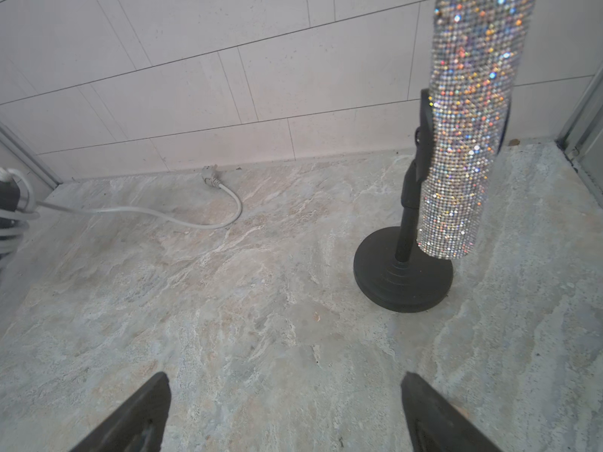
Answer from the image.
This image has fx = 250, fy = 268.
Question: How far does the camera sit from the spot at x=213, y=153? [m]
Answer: 0.576 metres

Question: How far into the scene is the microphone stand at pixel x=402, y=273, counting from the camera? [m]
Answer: 0.308 metres

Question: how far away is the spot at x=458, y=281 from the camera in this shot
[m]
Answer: 0.310 metres

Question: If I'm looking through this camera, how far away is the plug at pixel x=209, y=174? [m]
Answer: 0.534 metres

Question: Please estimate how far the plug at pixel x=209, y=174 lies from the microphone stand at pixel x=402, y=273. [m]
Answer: 0.419 metres

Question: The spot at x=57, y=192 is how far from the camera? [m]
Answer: 0.651 metres

